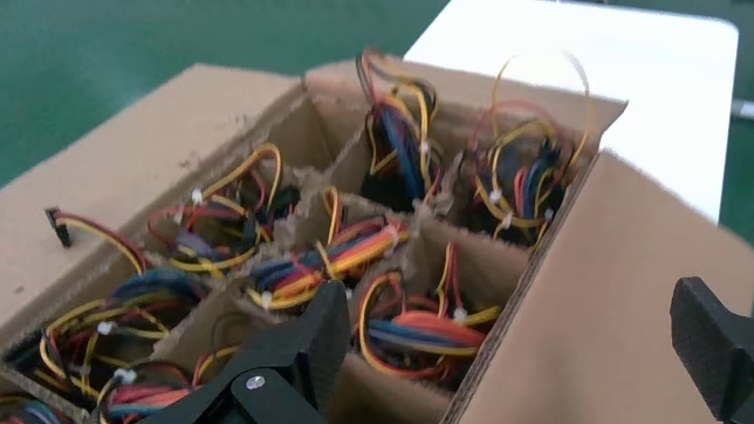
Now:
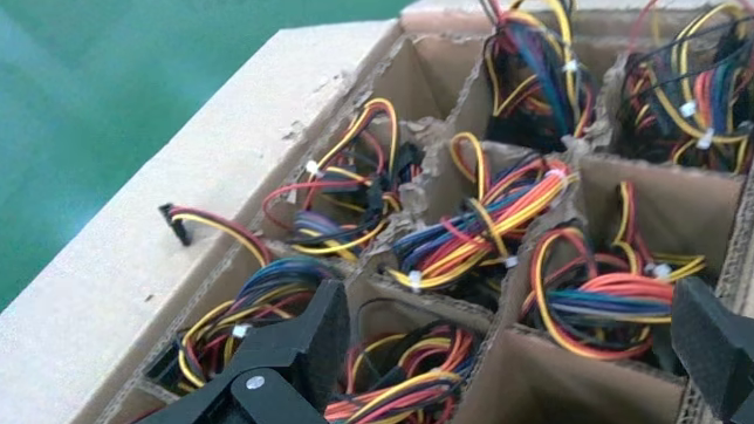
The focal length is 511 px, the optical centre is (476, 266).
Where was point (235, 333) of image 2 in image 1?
[100, 329]
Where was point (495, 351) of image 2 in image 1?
hidden
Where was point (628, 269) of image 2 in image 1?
[436, 311]
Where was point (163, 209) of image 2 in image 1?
[49, 212]
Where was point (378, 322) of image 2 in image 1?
[235, 333]
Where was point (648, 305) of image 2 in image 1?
[441, 339]
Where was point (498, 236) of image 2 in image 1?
[332, 273]
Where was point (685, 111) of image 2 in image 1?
[493, 198]
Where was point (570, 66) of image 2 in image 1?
[424, 147]
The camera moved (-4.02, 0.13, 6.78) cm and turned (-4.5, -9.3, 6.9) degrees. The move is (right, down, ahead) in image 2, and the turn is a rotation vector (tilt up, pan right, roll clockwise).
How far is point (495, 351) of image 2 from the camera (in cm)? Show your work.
Same point in image 1: hidden, so can't triangulate
Depth ≈ 21.7 cm
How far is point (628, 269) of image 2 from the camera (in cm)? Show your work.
Same point in image 1: (436, 311)
Lens distortion: small
Corrected for the turn = (436, 311) rotated by (4.5, 9.3, -6.9) degrees = (522, 270)
Disparity in x = 522 - 628 = -106 px
Pixels from centre = 522 - 476 = 46 px
Depth = (focal length * move right - pixels from centre * move ahead) / disparity = (511 * (-4.02) - 46 * 6.78) / (-106) = (-2054.22 - 311.88) / (-106) = -2366.1 / (-106) = 22.3 cm
